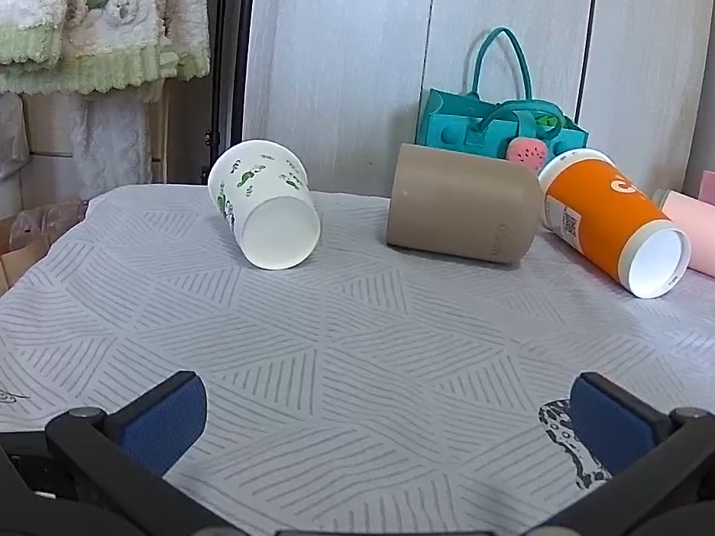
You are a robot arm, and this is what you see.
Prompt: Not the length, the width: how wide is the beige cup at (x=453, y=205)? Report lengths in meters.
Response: 0.072 m.

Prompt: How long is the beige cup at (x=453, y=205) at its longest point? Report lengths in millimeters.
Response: 102 mm.

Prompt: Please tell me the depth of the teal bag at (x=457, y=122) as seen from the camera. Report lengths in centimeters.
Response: 90.6 cm.

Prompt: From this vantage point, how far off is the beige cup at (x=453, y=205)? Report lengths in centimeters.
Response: 38.1 cm.

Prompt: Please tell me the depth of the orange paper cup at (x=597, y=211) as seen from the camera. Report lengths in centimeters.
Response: 41.0 cm.

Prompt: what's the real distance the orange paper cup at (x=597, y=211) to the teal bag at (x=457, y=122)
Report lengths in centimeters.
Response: 52.7 cm.

